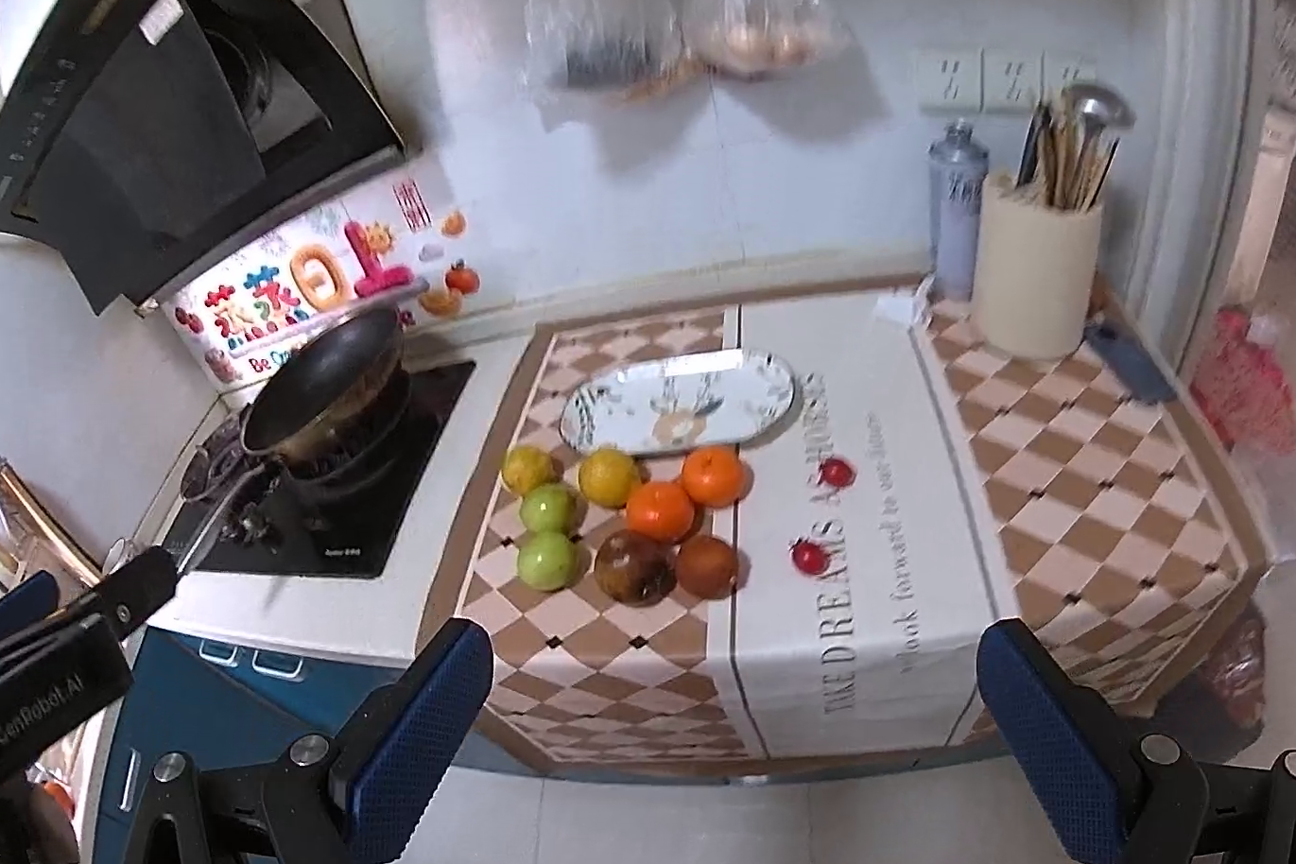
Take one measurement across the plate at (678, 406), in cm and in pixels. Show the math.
True size ≈ 28.8 cm
Edges: (560, 421), (799, 388)
Size in the image = √((799 − 560)² + (421 − 388)²) = 241 px
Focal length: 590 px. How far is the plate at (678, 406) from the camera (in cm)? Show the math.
Distance from the camera = focal length × true size / size in the image = 590 × 28.8 / 241 = 70.5 cm
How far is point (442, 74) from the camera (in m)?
0.589
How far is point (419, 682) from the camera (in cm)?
8.4
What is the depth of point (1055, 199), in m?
0.541
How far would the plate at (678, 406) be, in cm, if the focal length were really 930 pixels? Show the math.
Distance from the camera = focal length × true size / size in the image = 930 × 28.8 / 241 = 111.1 cm
